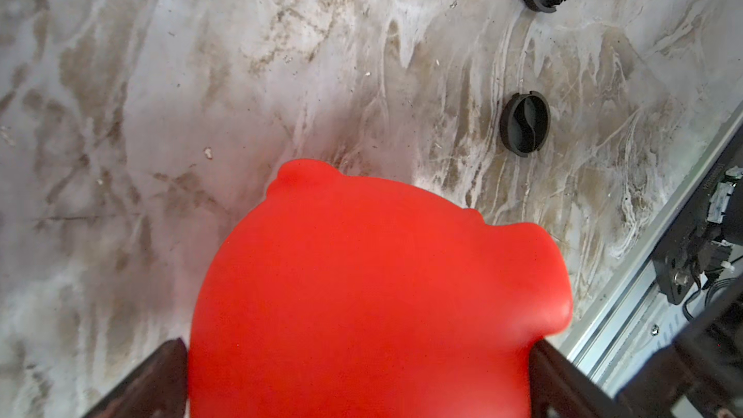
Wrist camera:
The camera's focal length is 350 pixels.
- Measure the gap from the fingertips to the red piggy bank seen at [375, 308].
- Around 0.026 m to the red piggy bank seen at [375, 308].
